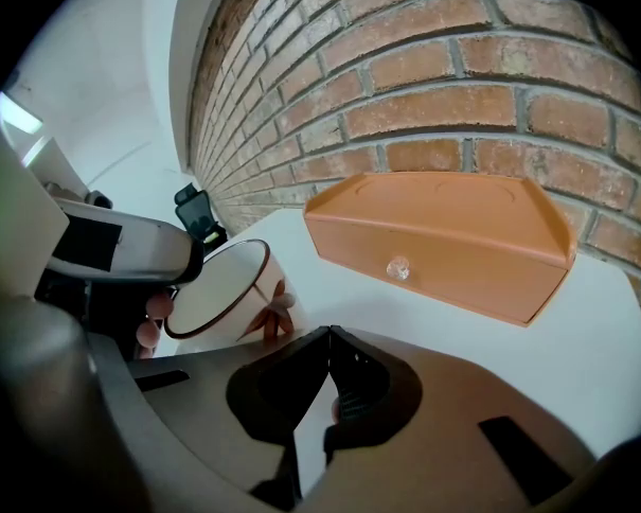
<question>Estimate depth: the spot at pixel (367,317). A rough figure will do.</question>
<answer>~13 cm</answer>
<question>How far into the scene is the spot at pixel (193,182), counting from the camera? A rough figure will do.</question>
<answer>~180 cm</answer>
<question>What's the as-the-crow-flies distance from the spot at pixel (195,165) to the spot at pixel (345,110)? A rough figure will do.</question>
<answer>~193 cm</answer>
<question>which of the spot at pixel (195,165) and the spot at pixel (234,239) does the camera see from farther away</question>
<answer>The spot at pixel (195,165)</answer>
